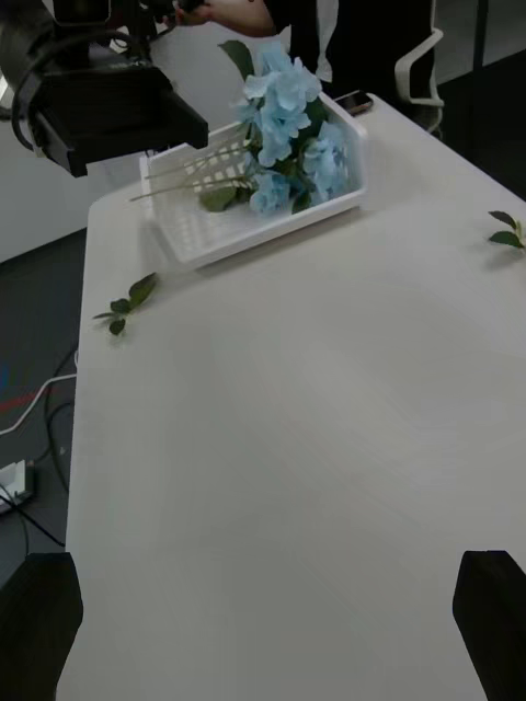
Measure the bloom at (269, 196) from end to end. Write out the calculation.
Real span ≈ 6.8 cm
Endpoints: (267, 212), (274, 172)
Apparent span = sqrt((274 - 267)^2 + (212 - 172)^2) = 41 px
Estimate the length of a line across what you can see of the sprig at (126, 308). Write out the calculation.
Real span ≈ 11.5 cm
Endpoints: (109, 324), (158, 281)
Apparent span = sqrt((158 - 109)^2 + (324 - 281)^2) = 65 px
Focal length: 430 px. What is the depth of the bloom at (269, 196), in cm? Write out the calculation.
Depth = focal length * real span / apparent span = 430 * 6.8 / 41 = 71.3 cm
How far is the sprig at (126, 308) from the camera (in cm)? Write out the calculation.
Depth = focal length * real span / apparent span = 430 * 11.5 / 65 = 76.1 cm
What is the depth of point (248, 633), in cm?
38.3
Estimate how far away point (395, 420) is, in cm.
47.3
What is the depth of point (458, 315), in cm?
53.7
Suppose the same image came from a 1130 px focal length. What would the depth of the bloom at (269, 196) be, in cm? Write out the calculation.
Depth = focal length * real span / apparent span = 1130 * 6.8 / 41 = 187.4 cm
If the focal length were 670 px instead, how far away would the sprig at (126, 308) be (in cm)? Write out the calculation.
Depth = focal length * real span / apparent span = 670 * 11.5 / 65 = 118.5 cm
